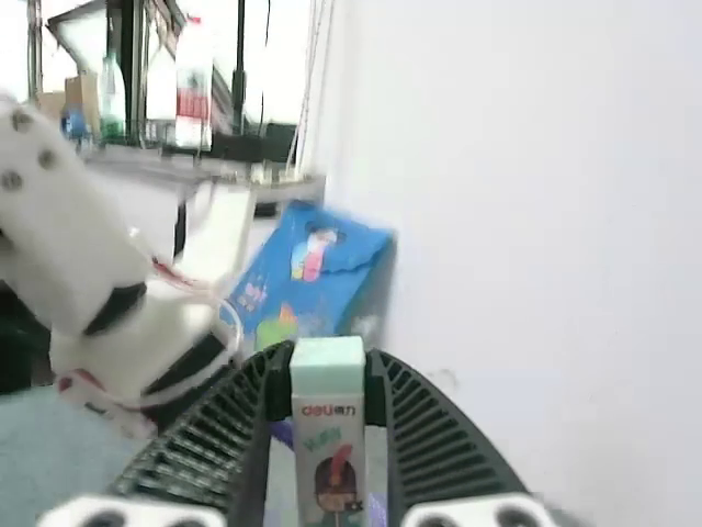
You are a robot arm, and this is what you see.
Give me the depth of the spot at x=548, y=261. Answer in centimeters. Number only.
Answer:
47.9
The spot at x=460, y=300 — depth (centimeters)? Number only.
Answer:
54.4
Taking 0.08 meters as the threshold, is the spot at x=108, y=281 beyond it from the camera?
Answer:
Yes
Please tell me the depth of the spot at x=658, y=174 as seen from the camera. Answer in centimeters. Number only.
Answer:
41.6
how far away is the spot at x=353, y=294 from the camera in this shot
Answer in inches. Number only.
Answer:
22.5
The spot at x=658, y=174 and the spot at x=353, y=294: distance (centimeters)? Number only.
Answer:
32.0
